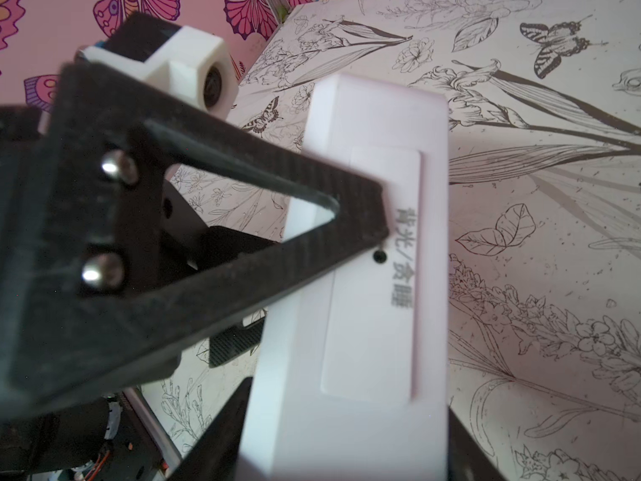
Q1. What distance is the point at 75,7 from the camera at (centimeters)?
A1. approx. 45.0 cm

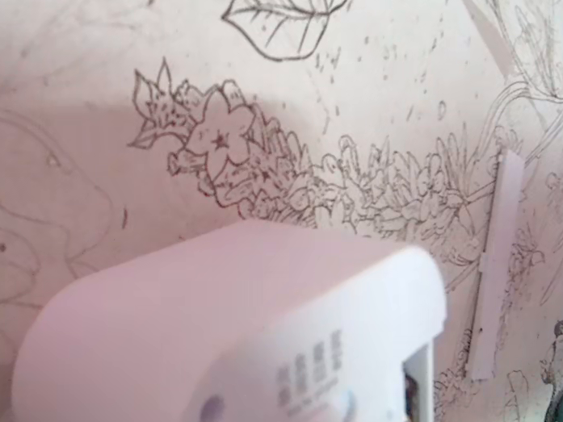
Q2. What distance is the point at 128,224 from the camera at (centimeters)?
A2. approx. 10.9 cm

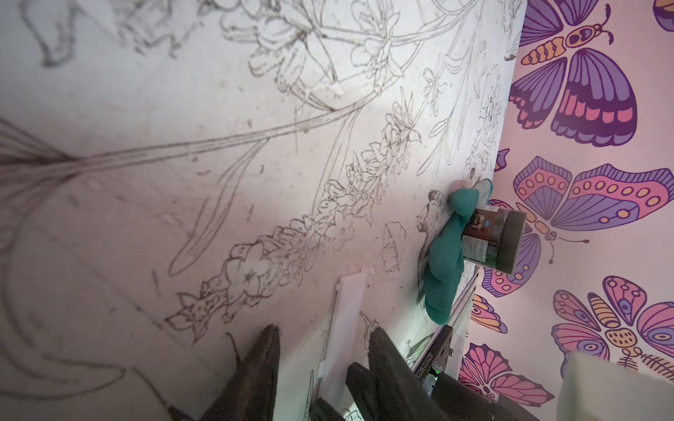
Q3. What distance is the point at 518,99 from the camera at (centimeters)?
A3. approx. 41.7 cm

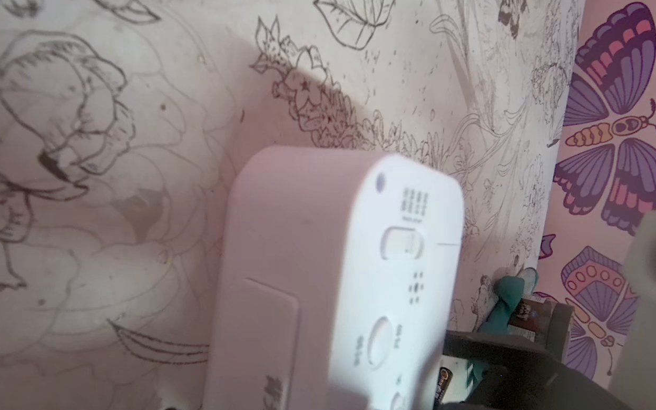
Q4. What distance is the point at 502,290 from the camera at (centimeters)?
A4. approx. 40.3 cm

